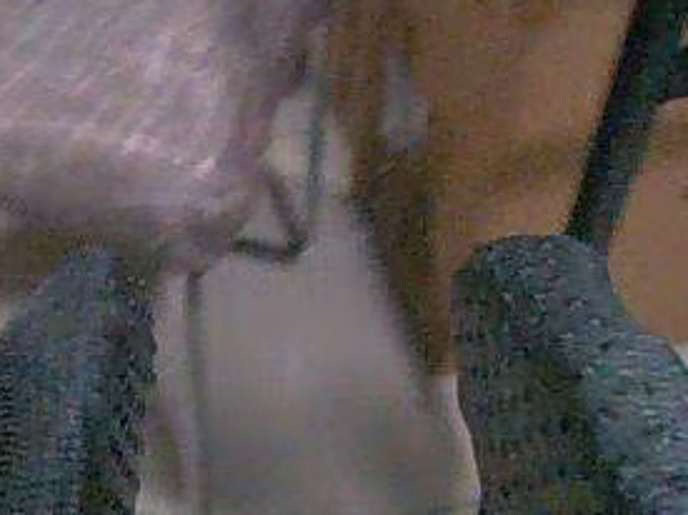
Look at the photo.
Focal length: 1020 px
Q: What distance separates the spot at pixel x=534, y=498 from the camera, in millimeters?
A: around 83 mm
Q: Quick sanity check: the spot at pixel x=389, y=496 more than 400 mm out from the camera? Write 1 for yes and 0 for no.
A: 1
Q: Find the real distance, not the image one, between the spot at pixel x=359, y=151 and the spot at pixel x=534, y=498. In millimeters, please.
A: around 1033 mm
Q: Need depth of the spot at pixel x=51, y=216 from the camera. In millimeters, please.
A: around 573 mm
Q: Tell which is farther away: the spot at pixel x=359, y=151 or the spot at pixel x=298, y=436.
A: the spot at pixel x=359, y=151
